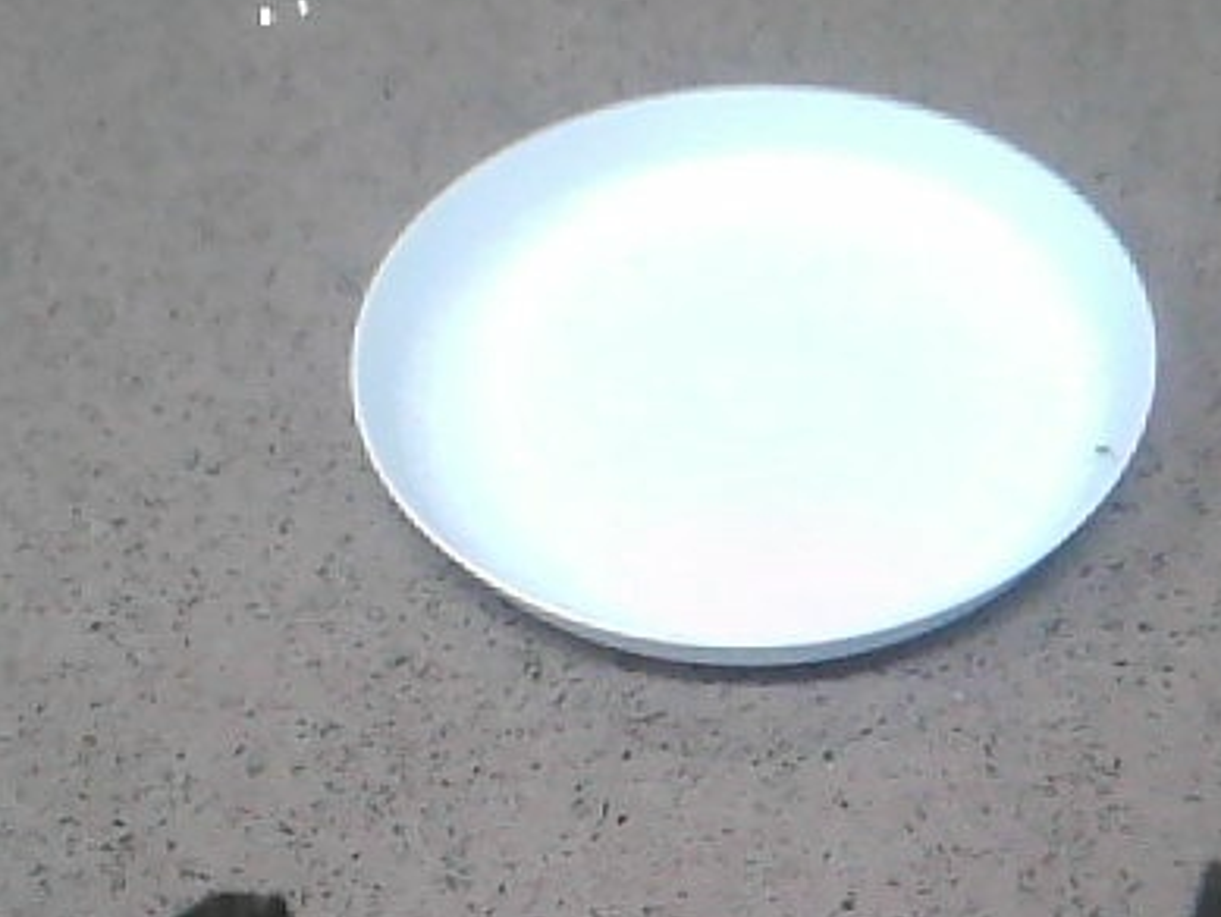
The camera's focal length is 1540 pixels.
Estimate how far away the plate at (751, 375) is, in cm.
34.8
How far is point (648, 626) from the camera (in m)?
0.33
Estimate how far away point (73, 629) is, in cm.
33.4
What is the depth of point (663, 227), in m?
0.40
